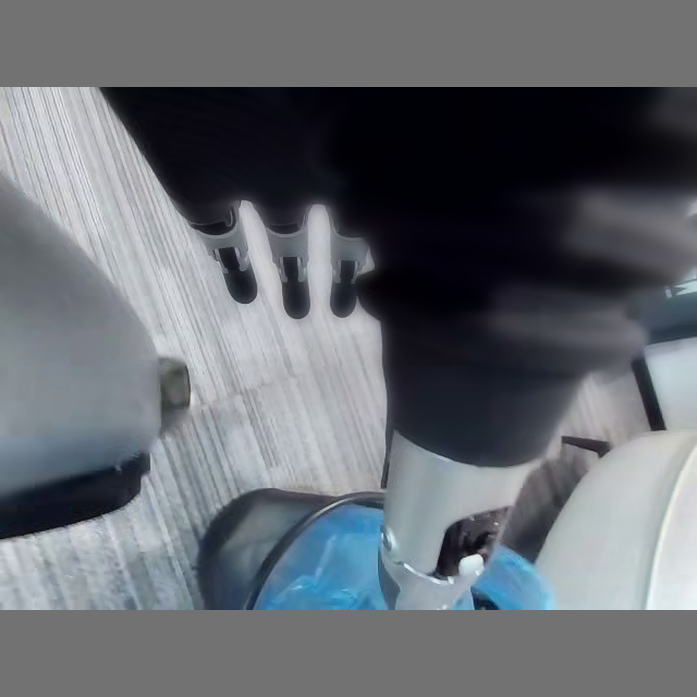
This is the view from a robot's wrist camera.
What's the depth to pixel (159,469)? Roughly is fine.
About 40cm.
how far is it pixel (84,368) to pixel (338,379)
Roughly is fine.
About 42cm.
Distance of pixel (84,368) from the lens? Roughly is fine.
About 15cm.
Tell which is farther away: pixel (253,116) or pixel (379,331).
Pixel (379,331).
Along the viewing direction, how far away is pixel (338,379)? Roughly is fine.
About 56cm.
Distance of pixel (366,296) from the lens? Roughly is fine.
About 7cm.
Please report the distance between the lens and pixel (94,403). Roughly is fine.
About 15cm.
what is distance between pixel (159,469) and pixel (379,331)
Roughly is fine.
About 41cm.
